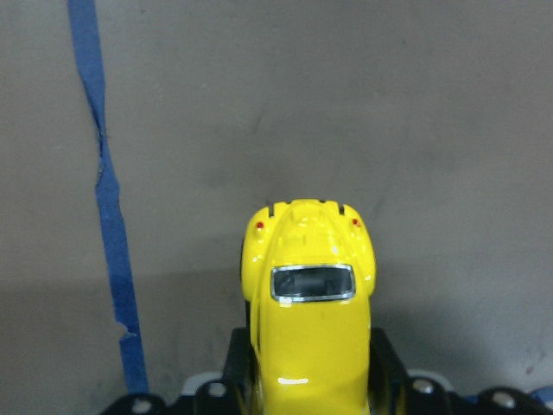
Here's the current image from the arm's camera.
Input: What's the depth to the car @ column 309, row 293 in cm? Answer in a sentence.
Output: The camera's distance to the car @ column 309, row 293 comes out to 13.0 centimetres.
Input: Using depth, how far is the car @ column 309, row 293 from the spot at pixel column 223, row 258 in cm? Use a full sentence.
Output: Between the car @ column 309, row 293 and the spot at pixel column 223, row 258, the distance is 6.0 centimetres.
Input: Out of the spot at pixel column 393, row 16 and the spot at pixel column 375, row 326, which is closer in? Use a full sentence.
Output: Between the spot at pixel column 393, row 16 and the spot at pixel column 375, row 326, the lens is nearest to the spot at pixel column 393, row 16.
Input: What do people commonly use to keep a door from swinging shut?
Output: A doorstop
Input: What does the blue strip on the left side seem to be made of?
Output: It looks like a strip of adhesive tape, probably painter's tape.
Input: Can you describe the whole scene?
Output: A shiny yellow toy car sits between the dark jaws of a gripper at the bottom of the view. Beneath it is a plain grey surface, with a wrinkled strip of blue tape running down the left side.
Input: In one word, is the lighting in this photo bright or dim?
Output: Dim
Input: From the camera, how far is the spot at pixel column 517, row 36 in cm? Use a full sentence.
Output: In camera coordinates, the spot at pixel column 517, row 36 has a depth of 16.6 centimetres.
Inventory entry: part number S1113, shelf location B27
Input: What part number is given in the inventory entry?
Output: The part number given is S1113.
